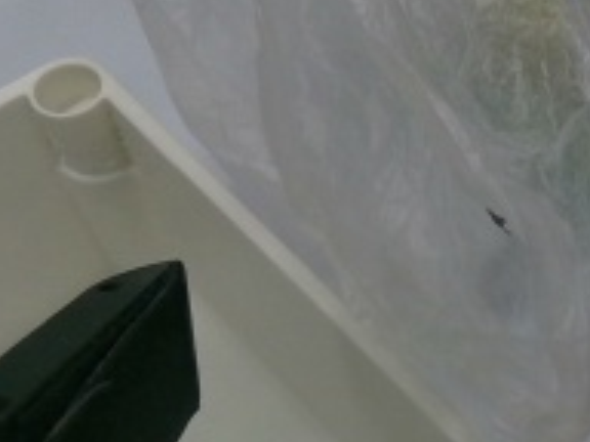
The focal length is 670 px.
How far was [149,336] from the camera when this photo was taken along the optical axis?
0.085 meters

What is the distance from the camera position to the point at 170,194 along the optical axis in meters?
0.177

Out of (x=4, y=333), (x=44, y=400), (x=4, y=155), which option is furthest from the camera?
(x=4, y=333)

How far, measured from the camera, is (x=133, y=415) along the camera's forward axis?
8.1 cm

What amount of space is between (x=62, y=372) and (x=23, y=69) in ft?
0.801

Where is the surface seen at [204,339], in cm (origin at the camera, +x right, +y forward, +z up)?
(-2.8, 22.2, -3.8)

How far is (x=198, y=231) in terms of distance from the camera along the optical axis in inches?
6.98

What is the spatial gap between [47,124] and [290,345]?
80 mm

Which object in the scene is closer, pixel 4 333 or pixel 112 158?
pixel 112 158

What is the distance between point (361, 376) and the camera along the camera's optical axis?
145 mm

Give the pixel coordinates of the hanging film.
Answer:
[496,259]

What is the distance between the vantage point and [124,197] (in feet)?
0.647

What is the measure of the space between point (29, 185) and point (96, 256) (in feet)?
0.129

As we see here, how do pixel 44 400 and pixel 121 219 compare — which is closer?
pixel 44 400

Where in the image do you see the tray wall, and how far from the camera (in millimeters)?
(281, 293), 155 millimeters

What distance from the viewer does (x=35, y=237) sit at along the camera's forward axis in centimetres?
20.3

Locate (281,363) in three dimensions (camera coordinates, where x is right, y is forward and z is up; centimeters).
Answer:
(-0.3, 19.6, -4.1)

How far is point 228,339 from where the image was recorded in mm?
219
